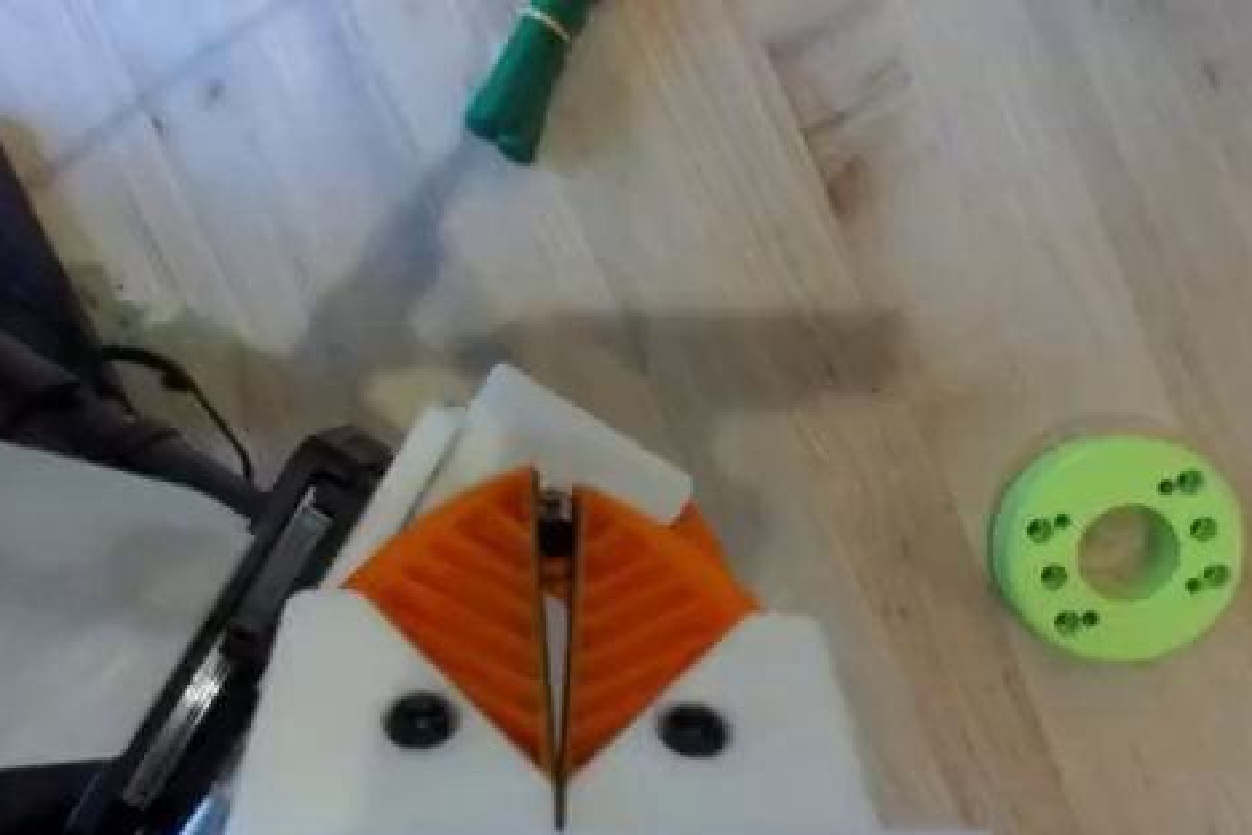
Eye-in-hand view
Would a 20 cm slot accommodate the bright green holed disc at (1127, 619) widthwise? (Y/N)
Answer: Y.
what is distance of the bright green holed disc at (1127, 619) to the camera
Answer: 0.375 m.
